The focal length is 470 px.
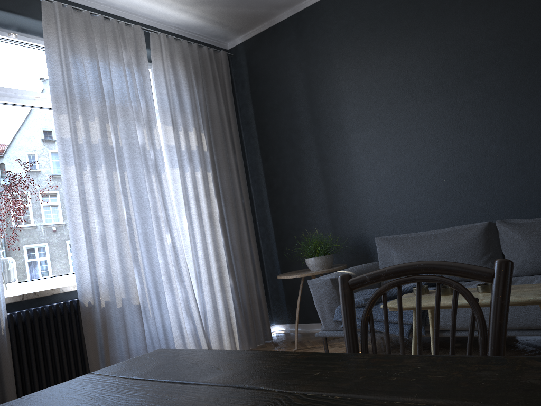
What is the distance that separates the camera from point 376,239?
11.9ft

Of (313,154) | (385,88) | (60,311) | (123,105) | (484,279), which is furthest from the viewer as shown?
(313,154)

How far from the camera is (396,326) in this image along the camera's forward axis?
9.20 feet

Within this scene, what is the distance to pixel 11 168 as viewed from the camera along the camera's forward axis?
10.5 ft

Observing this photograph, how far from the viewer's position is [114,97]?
3.50m

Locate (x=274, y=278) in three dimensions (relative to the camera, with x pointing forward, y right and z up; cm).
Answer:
(467, 4, -68)

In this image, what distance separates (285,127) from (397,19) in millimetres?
1363

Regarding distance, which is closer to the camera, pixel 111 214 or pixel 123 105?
pixel 111 214

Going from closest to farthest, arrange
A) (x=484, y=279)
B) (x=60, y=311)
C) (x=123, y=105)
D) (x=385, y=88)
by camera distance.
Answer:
(x=484, y=279) < (x=60, y=311) < (x=123, y=105) < (x=385, y=88)

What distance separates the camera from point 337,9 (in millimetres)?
4075

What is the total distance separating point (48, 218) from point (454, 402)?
3405mm

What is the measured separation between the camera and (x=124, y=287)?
327cm

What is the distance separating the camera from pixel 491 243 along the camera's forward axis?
3123 millimetres

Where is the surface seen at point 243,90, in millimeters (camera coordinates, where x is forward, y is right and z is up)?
(4798, -279, 1232)

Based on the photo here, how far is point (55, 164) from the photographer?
11.3 ft

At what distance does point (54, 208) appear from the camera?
11.1 ft

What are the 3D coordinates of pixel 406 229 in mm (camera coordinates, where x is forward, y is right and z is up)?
(3792, 1097, -155)

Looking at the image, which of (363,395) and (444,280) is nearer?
(363,395)

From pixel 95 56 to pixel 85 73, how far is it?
172mm

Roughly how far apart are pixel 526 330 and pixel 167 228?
248cm

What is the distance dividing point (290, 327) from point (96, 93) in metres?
2.73

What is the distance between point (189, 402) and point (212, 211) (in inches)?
137

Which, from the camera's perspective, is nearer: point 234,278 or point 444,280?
point 444,280
